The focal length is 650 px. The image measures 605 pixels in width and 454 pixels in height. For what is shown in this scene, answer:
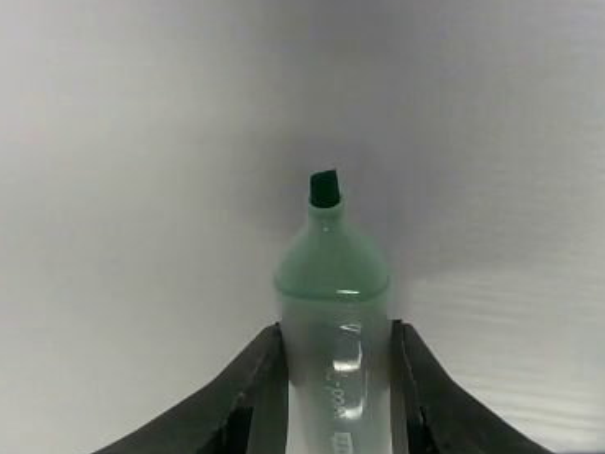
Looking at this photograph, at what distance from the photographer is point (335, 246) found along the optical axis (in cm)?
12.9

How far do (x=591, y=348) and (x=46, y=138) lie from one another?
0.486ft

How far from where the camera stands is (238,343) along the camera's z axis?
0.193 meters

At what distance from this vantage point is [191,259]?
0.179 m

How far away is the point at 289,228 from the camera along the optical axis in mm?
164

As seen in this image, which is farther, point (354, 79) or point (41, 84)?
point (41, 84)

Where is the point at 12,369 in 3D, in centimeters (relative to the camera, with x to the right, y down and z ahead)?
(-10.0, 4.9, 23.0)

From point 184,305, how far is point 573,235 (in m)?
0.108

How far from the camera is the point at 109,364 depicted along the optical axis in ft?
0.705

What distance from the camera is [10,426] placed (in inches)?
9.93

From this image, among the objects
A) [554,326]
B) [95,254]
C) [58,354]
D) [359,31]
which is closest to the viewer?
[359,31]

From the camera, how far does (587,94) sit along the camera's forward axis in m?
0.125

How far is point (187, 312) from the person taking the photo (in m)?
0.191

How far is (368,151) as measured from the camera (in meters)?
0.146

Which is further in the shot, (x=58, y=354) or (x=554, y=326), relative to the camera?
(x=58, y=354)

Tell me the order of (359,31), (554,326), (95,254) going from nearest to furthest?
1. (359,31)
2. (554,326)
3. (95,254)

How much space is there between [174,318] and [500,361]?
95mm

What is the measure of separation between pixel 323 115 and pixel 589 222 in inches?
2.53

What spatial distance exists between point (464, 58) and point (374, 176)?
0.034 metres

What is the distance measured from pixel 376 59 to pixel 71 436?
18.7 cm

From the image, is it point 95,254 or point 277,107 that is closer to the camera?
point 277,107

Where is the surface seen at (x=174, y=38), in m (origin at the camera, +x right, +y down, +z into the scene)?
(-0.027, -0.041, 0.144)

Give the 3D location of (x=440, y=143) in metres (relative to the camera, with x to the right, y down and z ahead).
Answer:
(0.030, -0.018, 0.140)
